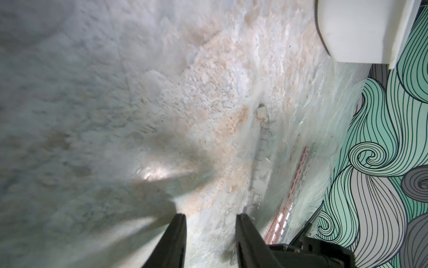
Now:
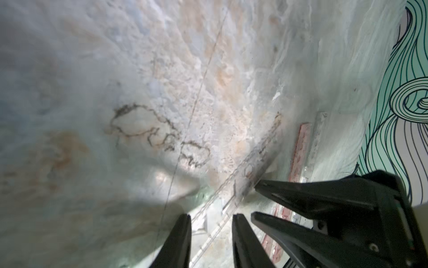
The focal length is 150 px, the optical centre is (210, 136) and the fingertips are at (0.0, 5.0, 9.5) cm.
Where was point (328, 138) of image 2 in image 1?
[313, 167]
